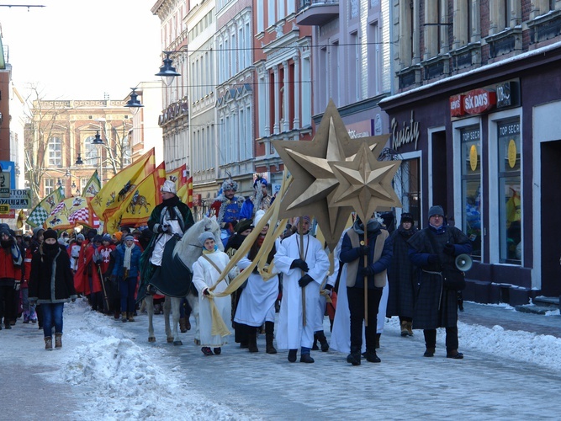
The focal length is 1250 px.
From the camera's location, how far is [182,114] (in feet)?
243

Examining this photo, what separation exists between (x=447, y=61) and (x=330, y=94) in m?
11.6

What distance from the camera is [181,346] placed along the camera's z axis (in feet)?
56.5

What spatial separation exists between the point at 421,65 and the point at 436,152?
2260 mm

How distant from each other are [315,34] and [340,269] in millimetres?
26018

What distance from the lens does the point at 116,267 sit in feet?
80.1

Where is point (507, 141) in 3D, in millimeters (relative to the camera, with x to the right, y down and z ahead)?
(4542, -1371, 24943)

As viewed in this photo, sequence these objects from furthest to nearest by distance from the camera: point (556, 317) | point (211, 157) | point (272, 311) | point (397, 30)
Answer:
point (211, 157), point (397, 30), point (556, 317), point (272, 311)

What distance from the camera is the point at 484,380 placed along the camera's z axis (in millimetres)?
12496

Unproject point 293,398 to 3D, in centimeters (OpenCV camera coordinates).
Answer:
(12, 173, 1148)

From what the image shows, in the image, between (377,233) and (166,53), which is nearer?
(377,233)

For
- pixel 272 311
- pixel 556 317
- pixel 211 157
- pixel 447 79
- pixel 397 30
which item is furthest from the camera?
pixel 211 157

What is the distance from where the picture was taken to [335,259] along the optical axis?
1661cm

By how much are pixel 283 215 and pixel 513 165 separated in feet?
36.4

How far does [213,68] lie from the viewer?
64.5 meters

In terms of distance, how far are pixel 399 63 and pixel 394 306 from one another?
15.9 meters

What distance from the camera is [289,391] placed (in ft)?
39.4

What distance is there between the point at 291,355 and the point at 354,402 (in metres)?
3.58

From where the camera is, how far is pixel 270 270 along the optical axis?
1609 centimetres

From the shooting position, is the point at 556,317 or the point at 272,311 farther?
the point at 556,317

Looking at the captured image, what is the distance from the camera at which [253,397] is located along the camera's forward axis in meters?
11.6

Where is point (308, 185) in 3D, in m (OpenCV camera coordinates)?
(0.33, -0.29, 14.80)

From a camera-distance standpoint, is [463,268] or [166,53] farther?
[166,53]
